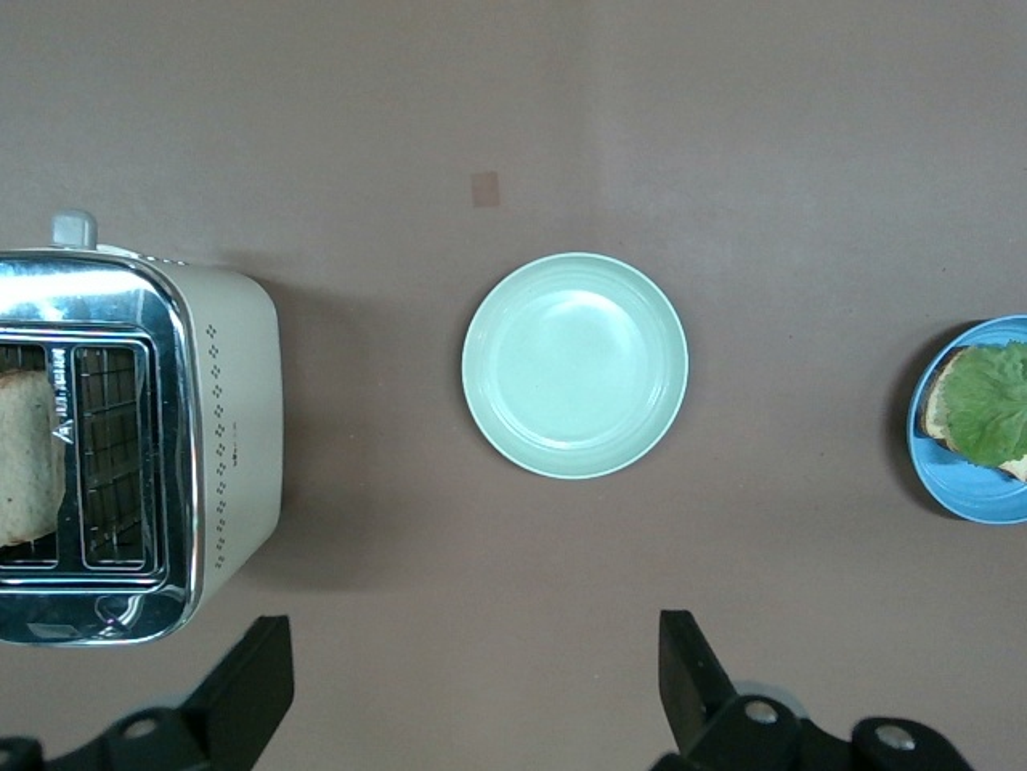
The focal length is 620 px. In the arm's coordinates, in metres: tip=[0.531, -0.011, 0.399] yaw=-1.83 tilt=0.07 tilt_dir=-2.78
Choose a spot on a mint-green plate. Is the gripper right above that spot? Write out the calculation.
Mint-green plate: at (575, 349)
Spot straight below the gripper: (488, 398)
Offset right in the image ≈ 0.078 m
Offset up in the image ≈ 0.041 m
Image right, in the arm's axes = (cos(yaw), sin(yaw)) = (cos(-1.83), sin(-1.83)) = (-0.256, -0.967)
Image up, in the arm's axes = (-sin(yaw), cos(yaw)) = (0.967, -0.256)
Move = offset right × image right + offset up × image up = 0.078 × (-0.256, -0.967) + 0.041 × (0.967, -0.256) = (0.020, -0.086) m
New position = tip + move = (0.531, -0.011) + (0.020, -0.086) = (0.551, -0.097) m
Length of the move = √(0.020² + (-0.086)²) = 0.088 m
Lined up (within 0.02 m)? 0.088 ≥ 0.02, so no
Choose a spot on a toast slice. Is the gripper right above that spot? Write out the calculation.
Toast slice: at (29, 448)
Spot straight below the gripper: (488, 398)
Offset right in the image ≈ -0.280 m
Offset up in the image ≈ 0.001 m
Image right, in the arm's axes = (cos(yaw), sin(yaw)) = (cos(-1.83), sin(-1.83)) = (-0.256, -0.967)
Image up, in the arm's axes = (-sin(yaw), cos(yaw)) = (0.967, -0.256)
Move = offset right × image right + offset up × image up = -0.280 × (-0.256, -0.967) + 0.001 × (0.967, -0.256) = (0.073, 0.271) m
New position = tip + move = (0.531, -0.011) + (0.073, 0.271) = (0.604, 0.260) m
Length of the move = √(0.073² + 0.271²) = 0.281 m
Lined up (within 0.02 m)? 0.281 ≥ 0.02, so no
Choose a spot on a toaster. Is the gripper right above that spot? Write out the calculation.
Toaster: at (140, 362)
Spot straight below the gripper: (488, 398)
Offset right in the image ≈ -0.206 m
Offset up in the image ≈ 0.053 m
Image right, in the arm's axes = (cos(yaw), sin(yaw)) = (cos(-1.83), sin(-1.83)) = (-0.256, -0.967)
Image up, in the arm's axes = (-sin(yaw), cos(yaw)) = (0.967, -0.256)
Move = offset right × image right + offset up × image up = -0.206 × (-0.256, -0.967) + 0.053 × (0.967, -0.256) = (0.104, 0.186) m
New position = tip + move = (0.531, -0.011) + (0.104, 0.186) = (0.635, 0.175) m
Length of the move = √(0.104² + 0.186²) = 0.213 m
Lined up (within 0.02 m)? 0.213 ≥ 0.02, so no
